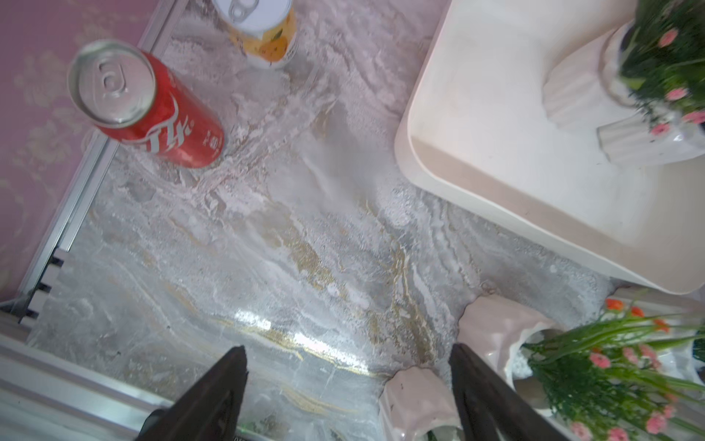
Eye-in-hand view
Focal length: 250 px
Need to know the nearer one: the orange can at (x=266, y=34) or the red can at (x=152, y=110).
Should be the red can.
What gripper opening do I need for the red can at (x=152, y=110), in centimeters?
Around 6.0 cm across.
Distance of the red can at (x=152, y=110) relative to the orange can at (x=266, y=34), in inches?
Best guess: 5.0 in.
